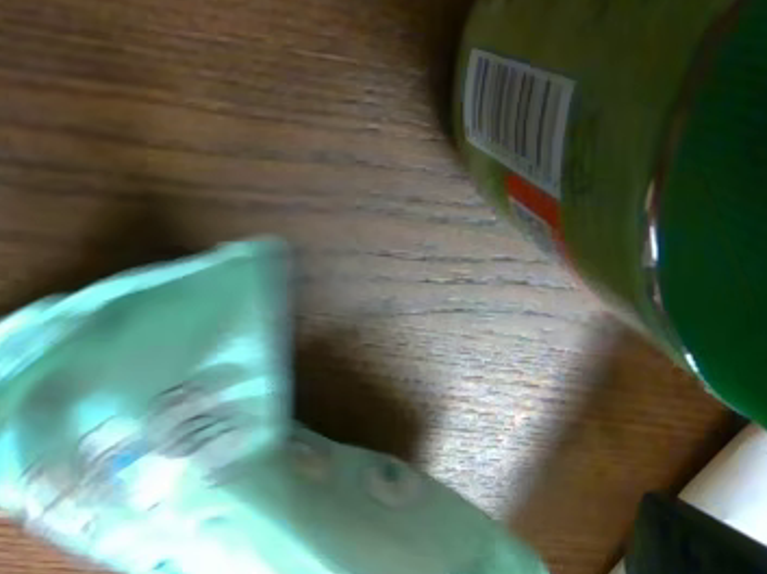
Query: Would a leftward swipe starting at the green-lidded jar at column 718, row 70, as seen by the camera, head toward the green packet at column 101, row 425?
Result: yes
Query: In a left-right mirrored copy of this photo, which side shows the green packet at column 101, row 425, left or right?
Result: right
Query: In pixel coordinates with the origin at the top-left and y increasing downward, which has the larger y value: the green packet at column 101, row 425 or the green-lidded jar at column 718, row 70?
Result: the green packet
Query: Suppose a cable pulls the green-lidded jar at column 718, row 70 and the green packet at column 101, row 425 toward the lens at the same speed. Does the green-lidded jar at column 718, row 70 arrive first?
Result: yes
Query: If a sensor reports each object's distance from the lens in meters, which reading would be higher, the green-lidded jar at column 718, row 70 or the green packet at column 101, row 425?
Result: the green packet
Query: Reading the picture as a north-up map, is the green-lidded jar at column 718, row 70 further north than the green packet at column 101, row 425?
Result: yes
